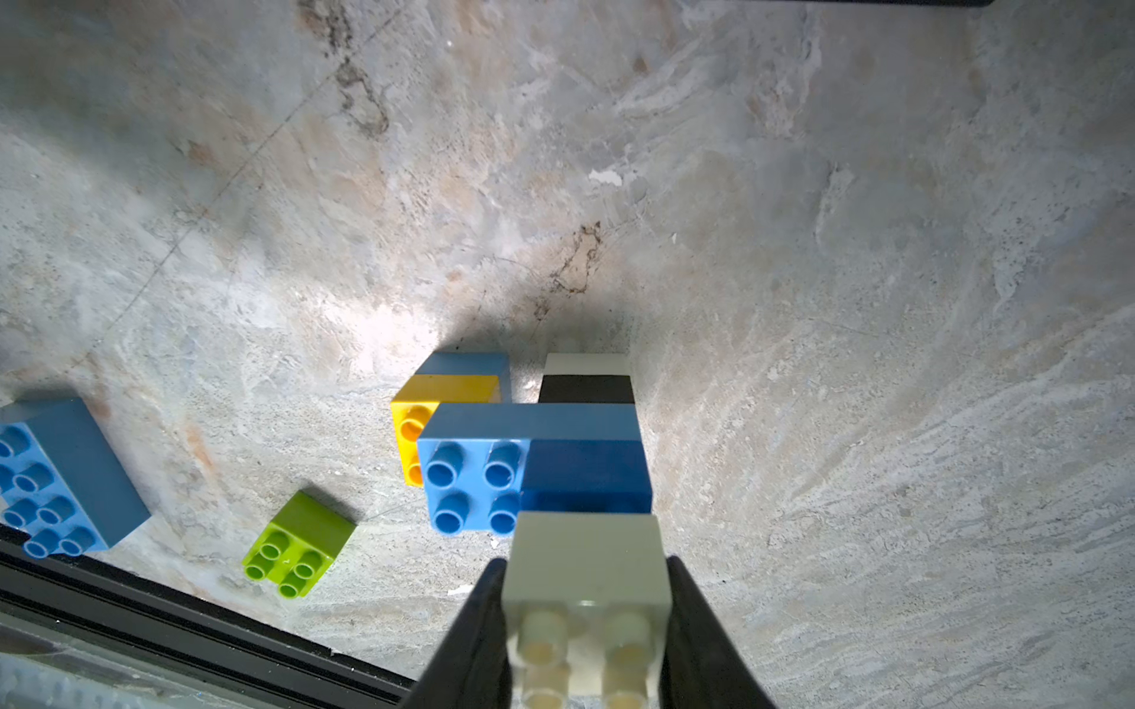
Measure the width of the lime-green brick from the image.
About 3.2 centimetres across.
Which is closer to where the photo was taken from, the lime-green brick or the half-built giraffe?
The half-built giraffe is the nearer one.
